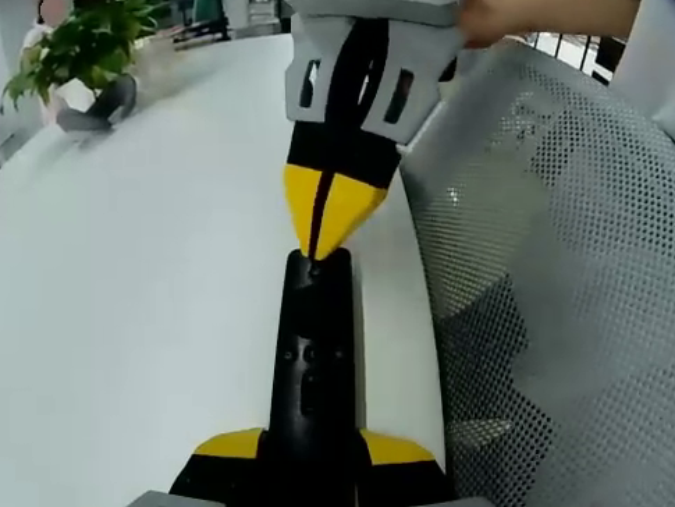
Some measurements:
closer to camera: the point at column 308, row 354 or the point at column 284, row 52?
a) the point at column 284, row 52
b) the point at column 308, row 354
b
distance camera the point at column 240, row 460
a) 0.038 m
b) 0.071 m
b
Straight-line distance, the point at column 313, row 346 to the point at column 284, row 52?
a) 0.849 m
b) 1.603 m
a
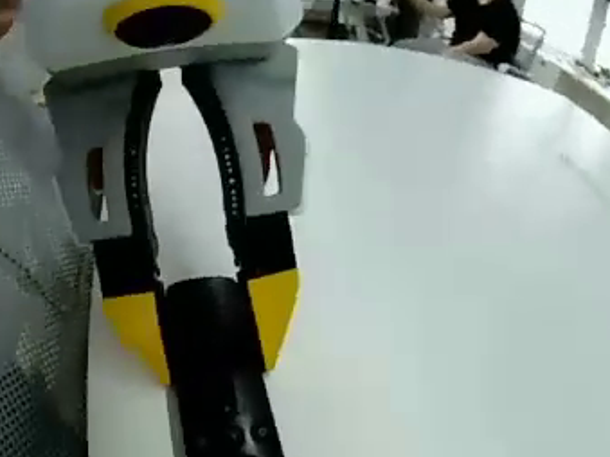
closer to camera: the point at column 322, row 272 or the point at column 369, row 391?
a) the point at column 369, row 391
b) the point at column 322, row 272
a
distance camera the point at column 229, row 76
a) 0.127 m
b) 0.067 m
a
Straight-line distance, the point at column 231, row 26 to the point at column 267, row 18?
0.010 m
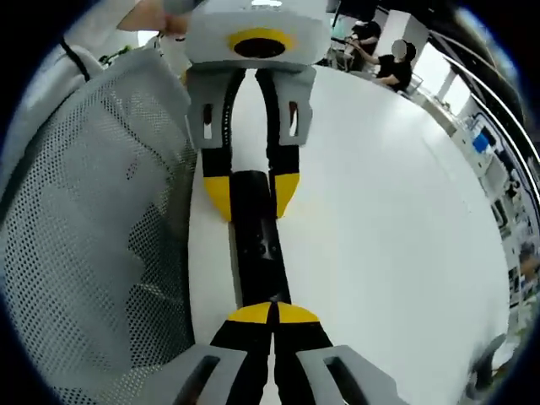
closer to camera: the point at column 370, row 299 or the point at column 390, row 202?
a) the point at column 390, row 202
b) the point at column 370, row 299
b
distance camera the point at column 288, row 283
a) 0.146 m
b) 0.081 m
a
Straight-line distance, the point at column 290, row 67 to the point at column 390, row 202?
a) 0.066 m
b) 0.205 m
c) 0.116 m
b
